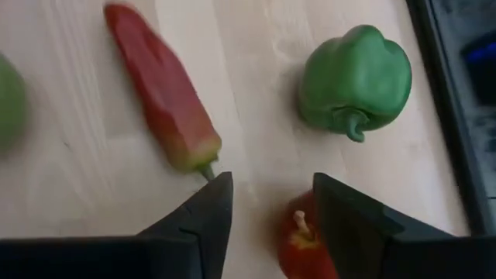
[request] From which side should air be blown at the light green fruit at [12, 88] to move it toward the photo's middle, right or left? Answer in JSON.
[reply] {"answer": "left"}
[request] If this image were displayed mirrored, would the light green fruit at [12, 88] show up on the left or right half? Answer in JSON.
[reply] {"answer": "right"}
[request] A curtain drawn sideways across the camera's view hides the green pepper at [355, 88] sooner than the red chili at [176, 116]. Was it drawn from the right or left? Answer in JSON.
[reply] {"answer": "right"}
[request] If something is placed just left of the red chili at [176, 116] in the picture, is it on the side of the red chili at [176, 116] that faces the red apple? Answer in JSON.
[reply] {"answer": "no"}
